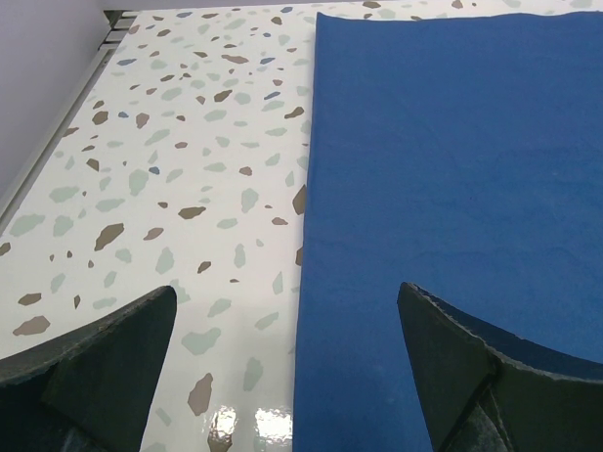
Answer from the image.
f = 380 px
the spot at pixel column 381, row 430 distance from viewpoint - 17.9 centimeters
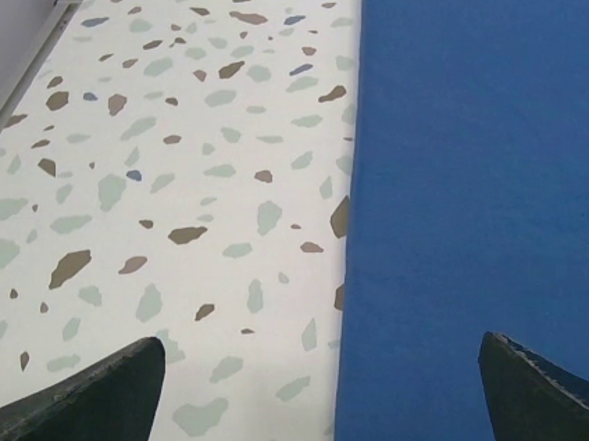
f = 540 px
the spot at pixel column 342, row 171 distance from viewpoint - 29.2 centimeters
